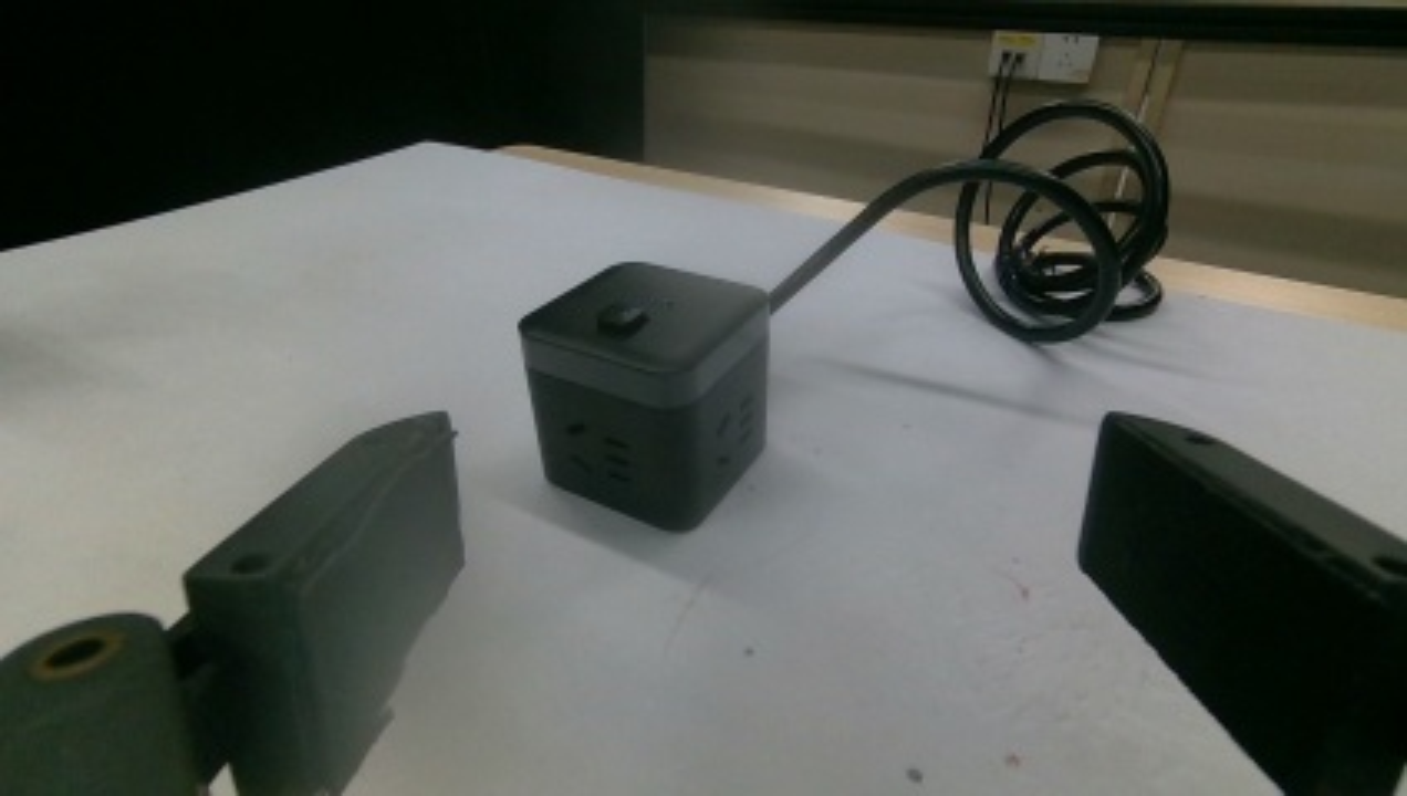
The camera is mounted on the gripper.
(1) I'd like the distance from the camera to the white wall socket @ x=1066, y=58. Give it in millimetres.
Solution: 1214
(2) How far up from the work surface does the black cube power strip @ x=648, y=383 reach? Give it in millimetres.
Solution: 60
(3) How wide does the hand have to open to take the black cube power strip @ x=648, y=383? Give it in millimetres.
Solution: 72
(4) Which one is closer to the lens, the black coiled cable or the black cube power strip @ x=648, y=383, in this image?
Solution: black cube power strip
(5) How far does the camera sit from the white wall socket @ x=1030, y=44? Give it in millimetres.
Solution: 1232
